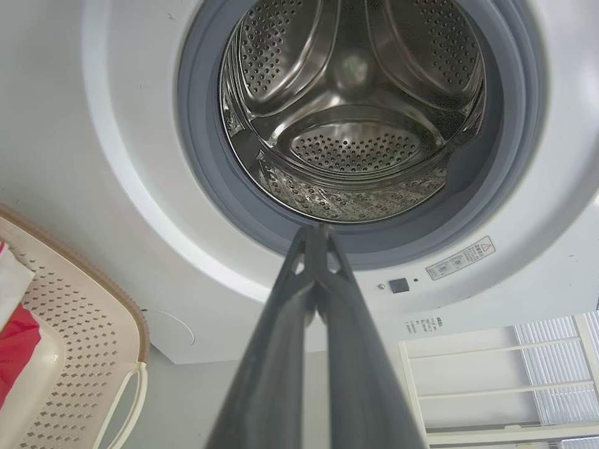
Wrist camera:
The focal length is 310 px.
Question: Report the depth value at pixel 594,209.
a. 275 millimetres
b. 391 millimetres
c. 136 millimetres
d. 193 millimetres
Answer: a

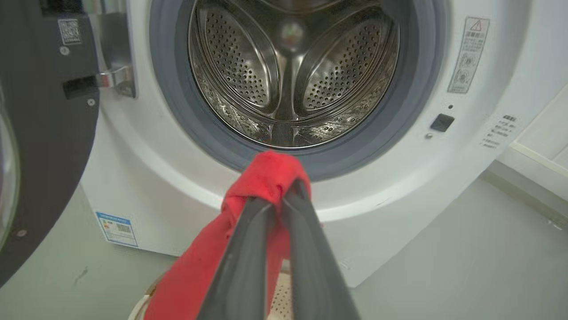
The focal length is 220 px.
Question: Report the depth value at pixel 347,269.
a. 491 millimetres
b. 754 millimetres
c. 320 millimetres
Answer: a

